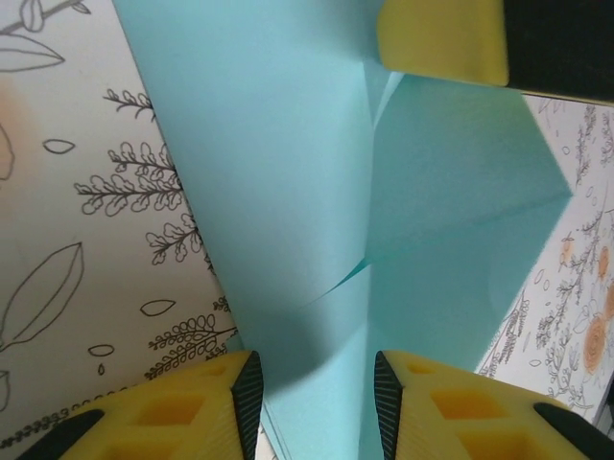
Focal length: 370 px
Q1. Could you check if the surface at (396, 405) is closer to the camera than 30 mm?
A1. nope

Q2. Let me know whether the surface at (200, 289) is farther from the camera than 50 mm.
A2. yep

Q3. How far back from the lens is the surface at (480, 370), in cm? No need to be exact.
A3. 16 cm, roughly.

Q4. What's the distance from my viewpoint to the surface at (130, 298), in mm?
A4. Roughly 78 mm from the viewpoint.

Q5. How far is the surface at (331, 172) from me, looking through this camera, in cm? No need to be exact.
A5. About 11 cm from the camera.

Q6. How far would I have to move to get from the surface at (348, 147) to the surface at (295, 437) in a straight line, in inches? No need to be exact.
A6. Looks like 3 in.

